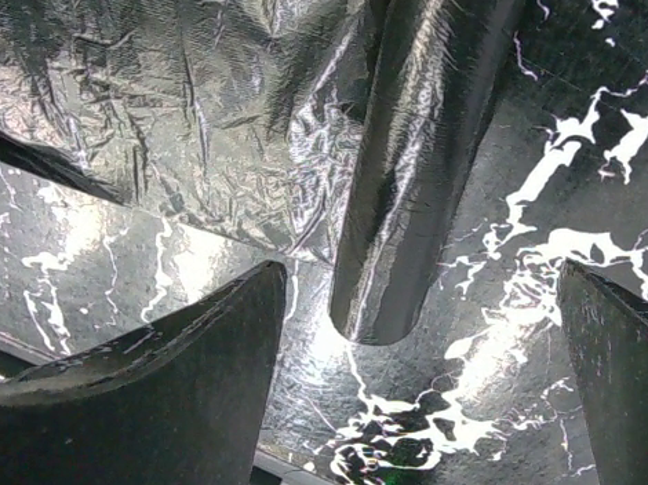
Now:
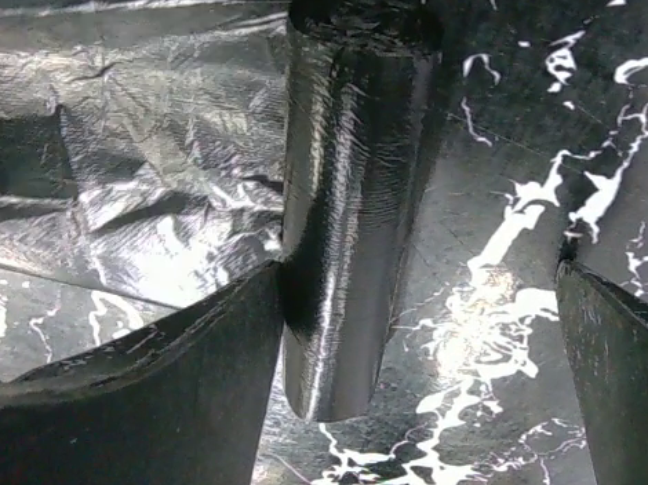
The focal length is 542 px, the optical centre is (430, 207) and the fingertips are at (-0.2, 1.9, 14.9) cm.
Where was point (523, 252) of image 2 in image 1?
[558, 190]
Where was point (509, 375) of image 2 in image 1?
[536, 322]
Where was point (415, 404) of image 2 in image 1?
[444, 348]
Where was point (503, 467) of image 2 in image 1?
[523, 426]
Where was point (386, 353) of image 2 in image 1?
[424, 291]
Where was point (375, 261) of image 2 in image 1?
[434, 189]
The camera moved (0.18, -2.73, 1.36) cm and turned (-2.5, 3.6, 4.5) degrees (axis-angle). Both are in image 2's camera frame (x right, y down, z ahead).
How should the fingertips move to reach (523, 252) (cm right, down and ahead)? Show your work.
Match in image 1: (558, 190)
Lens distortion: small
Without the rotation = (558, 190) rotated by (2.5, -3.6, -4.5) degrees = (520, 158)
Parallax in y = 158 - 252 = -94 px
Pixels from centre = 158 - 207 = -49 px
Depth = (focal length * move down - pixels from centre * move ahead) / parallax = (542 * (-2.73) - (-49) * 1.36) / (-94) = (-1479.66 - (-66.64)) / (-94) = -1413.02 / (-94) = 15.0 cm
Right of the camera = (x - centre x) * depth / focal length = (523 - 430) * 15.0 / 542 = 2.6 cm
Down from the camera = (y - centre y) * depth / focal length = (252 - 207) * 15.0 / 542 = 1.2 cm
Offset = (right, down, depth) - fingertips = (2.6, 1.2, 15.0) - (-0.2, 1.9, 14.9) = (2.8, -0.7, 0.1) cm
Would closing now pinch that exact spot? maybe
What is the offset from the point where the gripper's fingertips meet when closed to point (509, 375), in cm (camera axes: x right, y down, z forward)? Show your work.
Match in image 1: (536, 322)
Lens distortion: small
Without the rotation = (536, 322) rotated by (2.5, -3.6, -4.5) degrees = (508, 289)
Parallax in y = 289 - 375 = -86 px
Pixels from centre = 289 - 207 = 82 px
Depth = (focal length * move down - pixels from centre * move ahead) / parallax = (542 * (-2.73) - 82 * 1.36) / (-86) = (-1479.66 - 111.52) / (-86) = -1591.18 / (-86) = 18.5 cm
Right of the camera = (x - centre x) * depth / focal length = (509 - 430) * 18.5 / 542 = 2.7 cm
Down from the camera = (y - centre y) * depth / focal length = (375 - 207) * 18.5 / 542 = 5.7 cm
Offset = (right, down, depth) - fingertips = (2.7, 5.7, 18.5) - (-0.2, 1.9, 14.9) = (2.9, 3.8, 3.6) cm
Would closing now pinch that exact spot? no
